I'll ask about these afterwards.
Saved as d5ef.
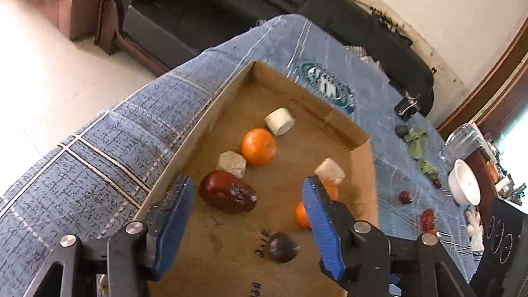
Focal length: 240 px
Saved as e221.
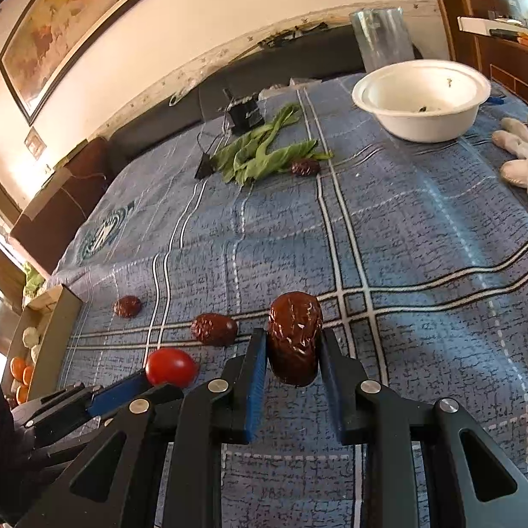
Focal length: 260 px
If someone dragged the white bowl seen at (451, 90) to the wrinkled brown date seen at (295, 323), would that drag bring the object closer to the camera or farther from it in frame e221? closer
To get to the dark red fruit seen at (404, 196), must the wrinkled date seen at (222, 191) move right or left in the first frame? right
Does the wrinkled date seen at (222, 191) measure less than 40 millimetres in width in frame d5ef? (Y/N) Y
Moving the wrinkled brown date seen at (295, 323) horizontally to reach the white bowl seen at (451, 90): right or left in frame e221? right
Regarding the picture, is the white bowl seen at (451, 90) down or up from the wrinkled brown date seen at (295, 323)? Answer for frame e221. up
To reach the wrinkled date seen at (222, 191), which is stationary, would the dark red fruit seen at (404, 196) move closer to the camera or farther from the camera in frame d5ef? closer
